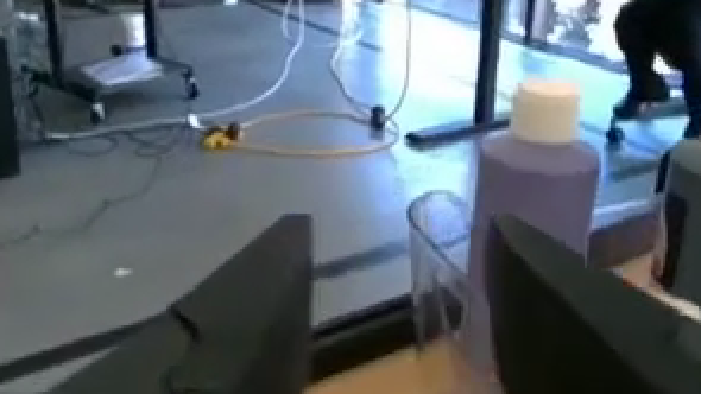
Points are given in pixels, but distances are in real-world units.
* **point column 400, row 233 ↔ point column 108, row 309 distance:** 87cm
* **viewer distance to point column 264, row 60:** 393cm
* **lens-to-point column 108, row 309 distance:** 191cm
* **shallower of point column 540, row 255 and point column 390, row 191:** point column 540, row 255
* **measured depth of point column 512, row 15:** 443cm
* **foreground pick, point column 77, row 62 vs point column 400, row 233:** point column 400, row 233
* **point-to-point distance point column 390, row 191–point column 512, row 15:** 224cm
